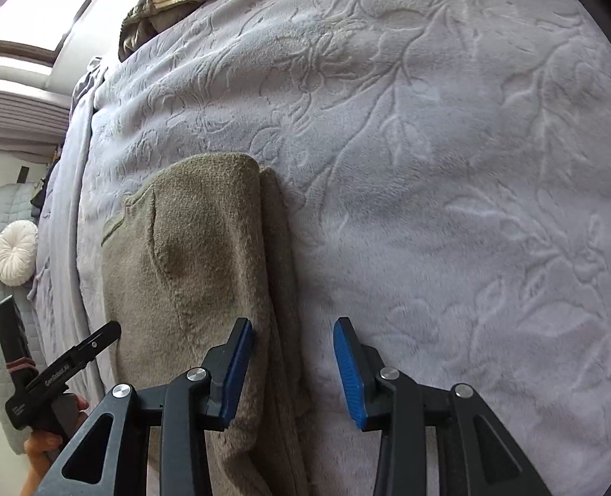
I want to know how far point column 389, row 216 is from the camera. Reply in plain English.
It's 111 mm away.

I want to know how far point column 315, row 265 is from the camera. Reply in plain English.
It's 131 mm away.

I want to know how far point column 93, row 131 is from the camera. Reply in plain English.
It's 440 mm away.

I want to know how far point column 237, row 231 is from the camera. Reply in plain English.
It's 123 mm away.

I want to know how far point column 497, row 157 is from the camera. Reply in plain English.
It's 83 mm away.

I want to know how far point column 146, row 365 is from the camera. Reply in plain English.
It's 153 mm away.

